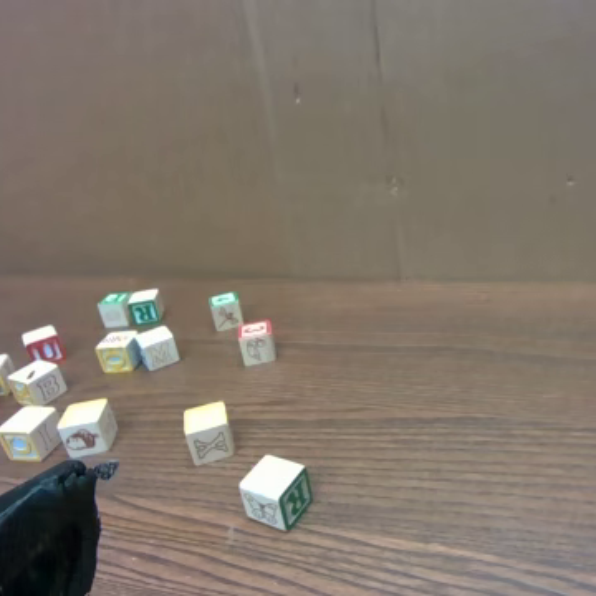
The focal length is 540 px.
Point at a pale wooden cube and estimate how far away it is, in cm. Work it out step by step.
Location: (275, 485)
Edges: (244, 478), (308, 504)
Size in the image = sqrt((308 - 244)^2 + (504 - 478)^2) = 69 px
True size ≈ 4.3 cm
Depth = focal length * true size / size in the image = 540 * 4.3 / 69 = 33.7 cm
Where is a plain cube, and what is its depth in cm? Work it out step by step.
Location: (88, 429)
Edges: (82, 402), (92, 454)
Size in the image = sqrt((92 - 82)^2 + (454 - 402)^2) = 53 px
True size ≈ 4.1 cm
Depth = focal length * true size / size in the image = 540 * 4.1 / 53 = 41.8 cm
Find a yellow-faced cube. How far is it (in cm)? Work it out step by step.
Location: (28, 437)
Edges: (28, 406), (28, 461)
Size in the image = 461 - 406 = 55 px
True size ≈ 4.3 cm
Depth = focal length * true size / size in the image = 540 * 4.3 / 55 = 42.2 cm
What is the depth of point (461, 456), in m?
0.368
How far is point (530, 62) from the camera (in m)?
0.518
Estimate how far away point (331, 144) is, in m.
0.615
